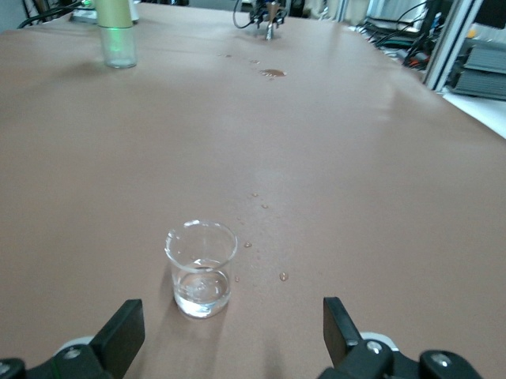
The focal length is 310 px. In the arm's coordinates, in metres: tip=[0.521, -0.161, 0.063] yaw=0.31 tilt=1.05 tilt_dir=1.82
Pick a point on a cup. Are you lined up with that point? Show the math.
Cup: at (201, 248)
Spot straight below the gripper: (227, 365)
Error right in the picture ≈ -0.026 m
Error up in the picture ≈ 0.067 m
Picture right, in the arm's axes = (cos(yaw), sin(yaw)) = (cos(0.31), sin(0.31)) = (0.952, 0.305)
Picture up, in the arm's axes = (-sin(yaw), cos(yaw)) = (-0.305, 0.952)
Move = error right · picture right + error up · picture up = -0.026 · (0.952, 0.305) + 0.067 · (-0.305, 0.952) = (-0.045, 0.056) m
Goal = tip + move = (0.521, -0.161) + (-0.045, 0.056) = (0.476, -0.105) m
Distance to move = √((-0.045)² + 0.056²) = 0.072 m
Lined up (within 0.02 m)? 0.072 ≥ 0.02, so no
